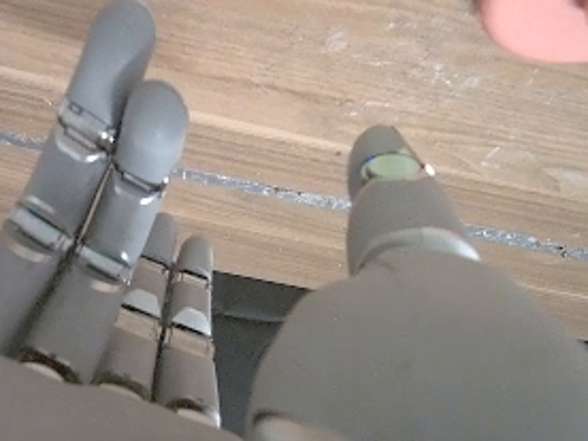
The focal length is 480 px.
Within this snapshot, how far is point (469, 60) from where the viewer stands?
250 mm

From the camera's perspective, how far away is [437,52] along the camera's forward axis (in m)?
0.244

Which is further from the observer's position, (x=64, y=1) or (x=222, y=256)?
(x=222, y=256)

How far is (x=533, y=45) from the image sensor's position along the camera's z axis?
8.41 inches

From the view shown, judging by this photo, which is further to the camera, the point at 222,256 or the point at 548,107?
the point at 222,256

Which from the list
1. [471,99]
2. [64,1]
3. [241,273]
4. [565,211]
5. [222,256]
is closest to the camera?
[64,1]

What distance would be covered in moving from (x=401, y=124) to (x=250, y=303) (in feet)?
1.198

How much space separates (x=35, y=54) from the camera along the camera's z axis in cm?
23.6

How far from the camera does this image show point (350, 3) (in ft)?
0.709

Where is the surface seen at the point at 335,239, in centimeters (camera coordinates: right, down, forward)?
(3.3, 1.8, 47.6)

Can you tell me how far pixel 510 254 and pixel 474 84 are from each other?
0.828 ft

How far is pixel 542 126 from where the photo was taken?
0.298 m

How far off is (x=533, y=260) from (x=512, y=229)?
0.263 ft

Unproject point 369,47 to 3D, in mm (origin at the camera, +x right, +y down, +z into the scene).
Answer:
(29, -71, 240)

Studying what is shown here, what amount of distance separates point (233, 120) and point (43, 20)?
117 millimetres

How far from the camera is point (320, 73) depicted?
256 millimetres

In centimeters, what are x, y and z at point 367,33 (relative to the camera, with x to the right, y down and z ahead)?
(2.7, -7.4, 23.1)

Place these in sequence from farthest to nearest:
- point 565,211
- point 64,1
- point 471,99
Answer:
point 565,211 > point 471,99 > point 64,1

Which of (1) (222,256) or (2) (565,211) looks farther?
(1) (222,256)

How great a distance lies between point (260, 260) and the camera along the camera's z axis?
549 millimetres

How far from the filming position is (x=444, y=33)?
0.233 metres

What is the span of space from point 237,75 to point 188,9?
1.87 inches

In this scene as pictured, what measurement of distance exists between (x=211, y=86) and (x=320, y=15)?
0.228 ft
